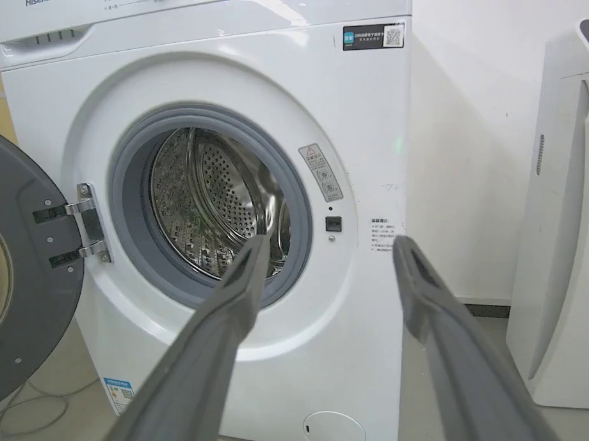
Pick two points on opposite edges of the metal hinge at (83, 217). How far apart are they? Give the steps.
True size ≈ 11.0 cm
Opposite edges: (76, 190), (93, 255)
Apparent size = √((93 - 76)² + (255 - 190)²) = 67 px
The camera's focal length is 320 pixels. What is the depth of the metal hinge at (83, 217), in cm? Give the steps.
Distance = focal length × true size / apparent size = 320 × 11.0 / 67 = 52.5 cm
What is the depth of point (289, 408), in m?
0.556
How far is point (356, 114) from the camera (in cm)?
37.1
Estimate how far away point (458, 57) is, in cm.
75.3
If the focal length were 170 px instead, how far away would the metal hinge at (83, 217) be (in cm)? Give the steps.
Distance = focal length × true size / apparent size = 170 × 11.0 / 67 = 27.9 cm
